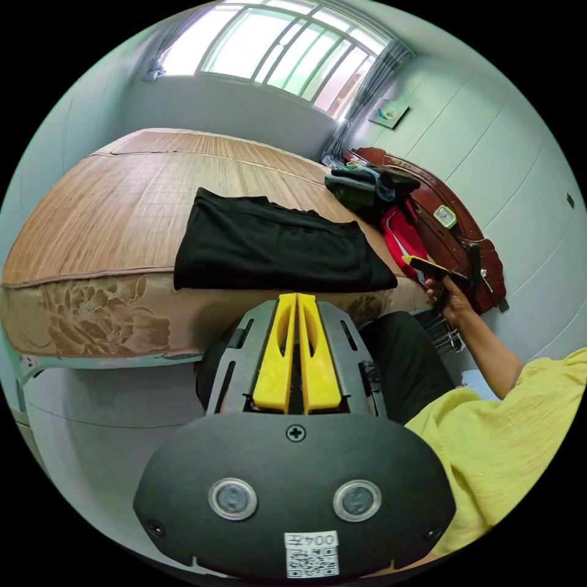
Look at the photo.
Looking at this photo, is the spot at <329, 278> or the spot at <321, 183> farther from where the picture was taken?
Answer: My answer is the spot at <321, 183>.
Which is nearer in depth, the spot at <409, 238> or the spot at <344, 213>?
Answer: The spot at <344, 213> is nearer.
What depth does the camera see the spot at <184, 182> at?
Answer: 450 mm or so.
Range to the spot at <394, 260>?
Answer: That's 851 mm.
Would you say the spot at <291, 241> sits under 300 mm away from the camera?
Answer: No
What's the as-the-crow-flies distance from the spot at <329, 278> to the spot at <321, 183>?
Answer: Looks like 1024 mm.
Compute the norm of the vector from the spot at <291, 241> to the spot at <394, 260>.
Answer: I get 689 mm.
